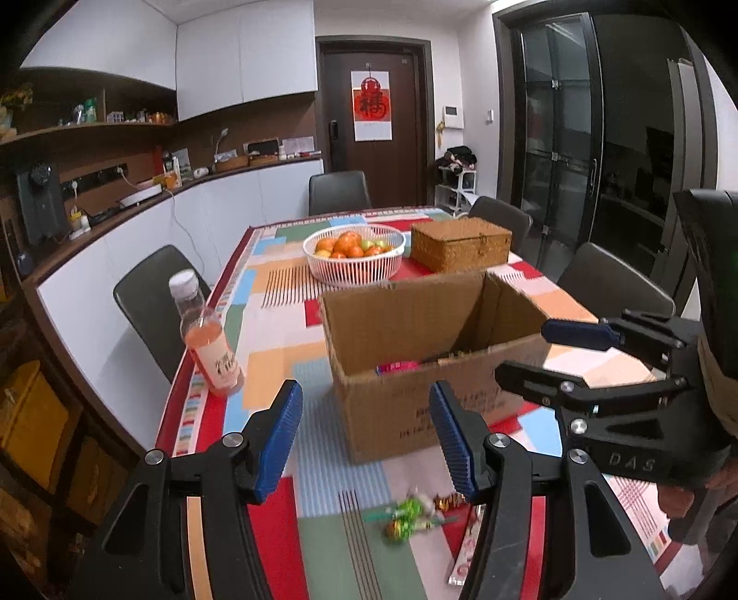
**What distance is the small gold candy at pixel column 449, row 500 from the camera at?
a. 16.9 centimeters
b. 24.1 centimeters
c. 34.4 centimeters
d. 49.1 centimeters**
b.

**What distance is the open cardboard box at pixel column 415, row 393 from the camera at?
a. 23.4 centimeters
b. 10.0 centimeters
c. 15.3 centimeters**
a.

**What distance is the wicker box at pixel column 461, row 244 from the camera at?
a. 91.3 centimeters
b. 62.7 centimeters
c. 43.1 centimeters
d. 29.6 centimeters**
b.

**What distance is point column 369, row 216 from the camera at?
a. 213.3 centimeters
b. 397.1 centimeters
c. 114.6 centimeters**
c.

